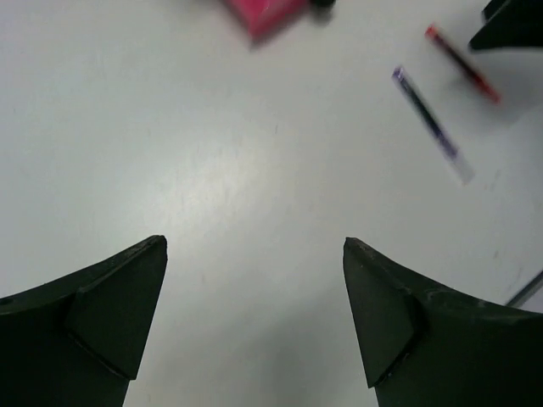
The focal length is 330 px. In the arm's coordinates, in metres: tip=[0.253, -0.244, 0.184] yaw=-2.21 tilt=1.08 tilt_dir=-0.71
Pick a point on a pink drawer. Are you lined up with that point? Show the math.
Pink drawer: pixel (263, 13)
Spot straight below the gripper: (236, 258)
Offset right in the picture ~ 0.018 m
Offset up in the picture ~ 0.230 m
Picture right, in the arm's axes = (cos(yaw), sin(yaw)) = (cos(-2.21), sin(-2.21)) = (-0.597, -0.803)
Picture up, in the arm's axes = (-sin(yaw), cos(yaw)) = (0.803, -0.597)
Move = offset right * picture right + offset up * picture up = 0.018 * (-0.597, -0.803) + 0.230 * (0.803, -0.597) = (0.174, -0.152) m
Target = tip + move = (0.253, -0.244) + (0.174, -0.152) = (0.427, -0.396) m
Length of the move = sqrt(0.174**2 + (-0.152)**2) = 0.231 m
Lined up (within 0.02 m)? 0.231 >= 0.02, so no
